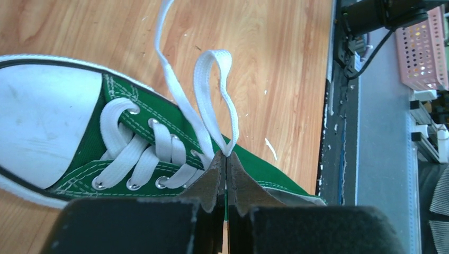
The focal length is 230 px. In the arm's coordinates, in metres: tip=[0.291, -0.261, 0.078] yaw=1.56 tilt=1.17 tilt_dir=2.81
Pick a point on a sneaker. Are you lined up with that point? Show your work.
Sneaker: pixel (73, 155)
Going straight down, the gripper lands at: (179, 158)
Offset right in the picture ≈ -0.082 m
Offset up in the picture ≈ -0.002 m
Picture right, in the arm's axes = (cos(yaw), sin(yaw)) = (cos(1.56), sin(1.56)) = (0.011, 1.000)
Picture up, in the arm's axes = (-sin(yaw), cos(yaw)) = (-1.000, 0.011)
Move = offset right · picture right + offset up · picture up = -0.082 · (0.011, 1.000) + (-0.002) · (-1.000, 0.011) = (0.001, -0.082) m
New position = tip + move = (0.291, -0.261) + (0.001, -0.082) = (0.292, -0.343) m
Length of the move = √(0.001² + (-0.082)²) = 0.082 m
Lined up (within 0.02 m)? 0.082 ≥ 0.02, so no
